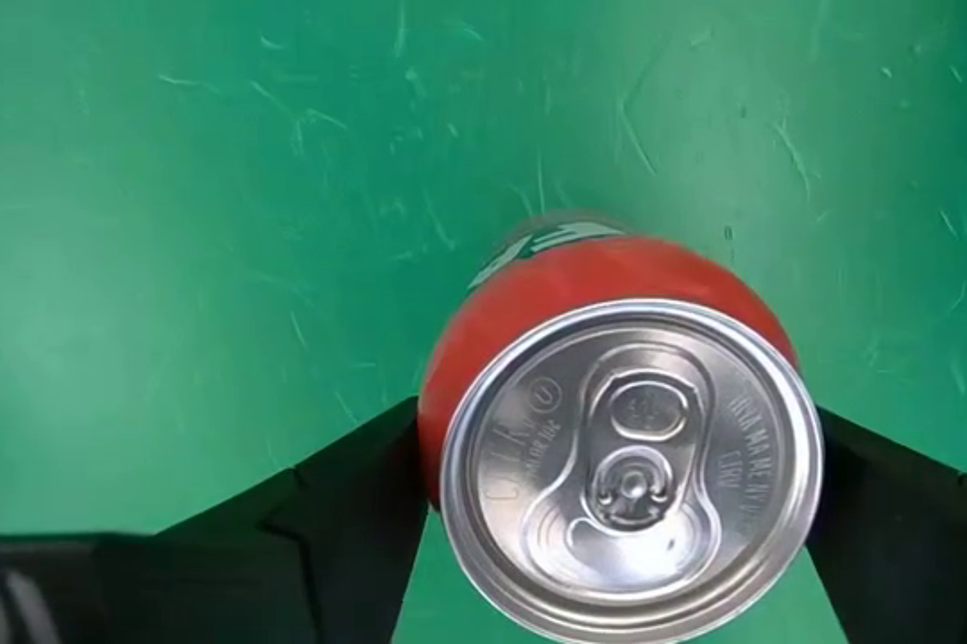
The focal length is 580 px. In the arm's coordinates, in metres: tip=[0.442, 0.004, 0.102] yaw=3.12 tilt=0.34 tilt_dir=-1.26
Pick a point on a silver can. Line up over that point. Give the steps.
Silver can: at (633, 464)
Going straight down, the gripper lands at: (611, 420)
Offset right in the picture ≈ 0.004 m
Offset up in the picture ≈ 0.002 m
Picture right, in the arm's axes = (cos(yaw), sin(yaw)) = (cos(3.12), sin(3.12)) = (-1.000, 0.022)
Picture up, in the arm's axes = (-sin(yaw), cos(yaw)) = (-0.022, -1.000)
Move = offset right × picture right + offset up × picture up = 0.004 × (-1.000, 0.022) + 0.002 × (-0.022, -1.000) = (-0.004, -0.002) m
New position = tip + move = (0.442, 0.004) + (-0.004, -0.002) = (0.438, 0.002) m
Length of the move = √((-0.004)² + (-0.002)²) = 0.004 m
Lined up already (within 0.02 m)? 0.004 < 0.02, so yes
